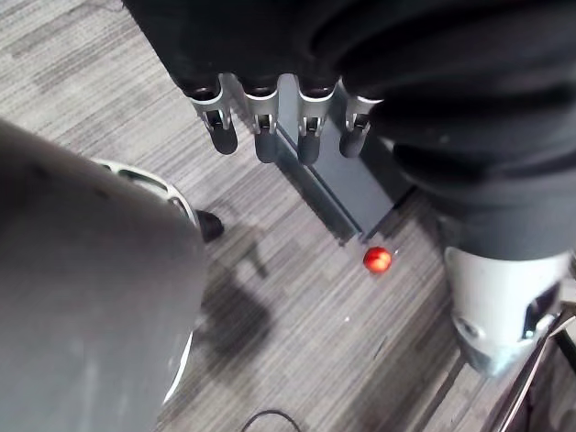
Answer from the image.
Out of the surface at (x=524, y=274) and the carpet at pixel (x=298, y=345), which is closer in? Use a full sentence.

Checking the surface at (x=524, y=274) against the carpet at pixel (x=298, y=345), the one with less depth is the surface at (x=524, y=274).

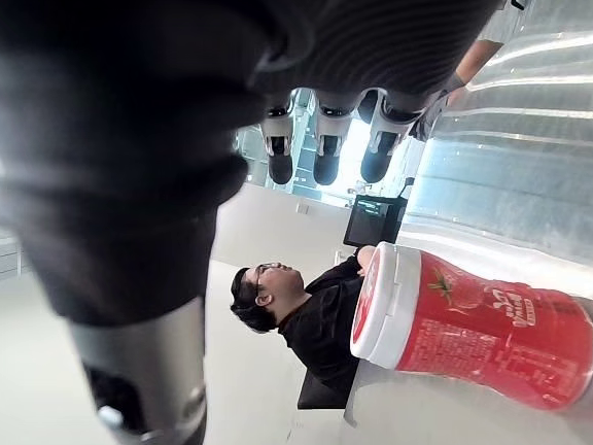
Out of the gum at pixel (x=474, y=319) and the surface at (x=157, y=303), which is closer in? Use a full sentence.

Checking the gum at pixel (x=474, y=319) against the surface at (x=157, y=303), the one with less depth is the surface at (x=157, y=303).

